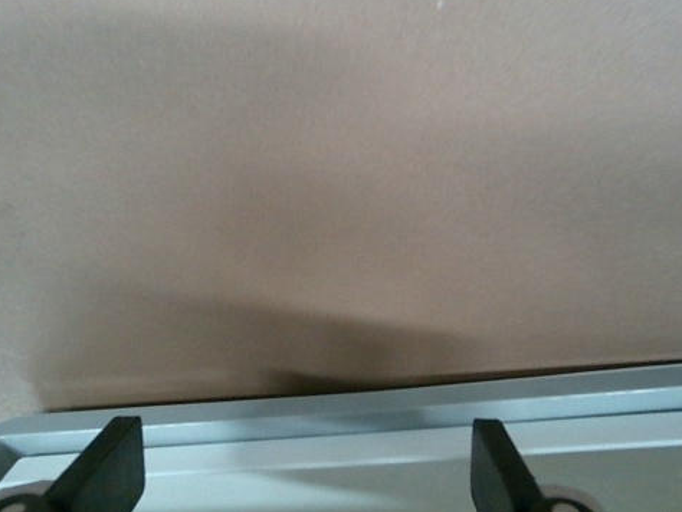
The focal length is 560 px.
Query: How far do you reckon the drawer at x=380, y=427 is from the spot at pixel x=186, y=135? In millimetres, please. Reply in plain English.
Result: They're about 107 millimetres apart.
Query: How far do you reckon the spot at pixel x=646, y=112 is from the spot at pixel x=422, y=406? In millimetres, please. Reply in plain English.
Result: They're about 106 millimetres apart.
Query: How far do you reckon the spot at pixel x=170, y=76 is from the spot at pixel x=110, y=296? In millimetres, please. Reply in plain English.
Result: They're about 77 millimetres apart.
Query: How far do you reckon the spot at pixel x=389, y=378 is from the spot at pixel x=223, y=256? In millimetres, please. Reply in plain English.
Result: They're about 69 millimetres apart.
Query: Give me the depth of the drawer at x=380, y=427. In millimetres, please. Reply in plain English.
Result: Somewhere near 178 millimetres.
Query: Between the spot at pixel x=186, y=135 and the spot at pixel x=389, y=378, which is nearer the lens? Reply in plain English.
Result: It looks like the spot at pixel x=186, y=135 is nearer.
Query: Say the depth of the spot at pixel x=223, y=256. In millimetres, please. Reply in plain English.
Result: Looks like 175 millimetres.
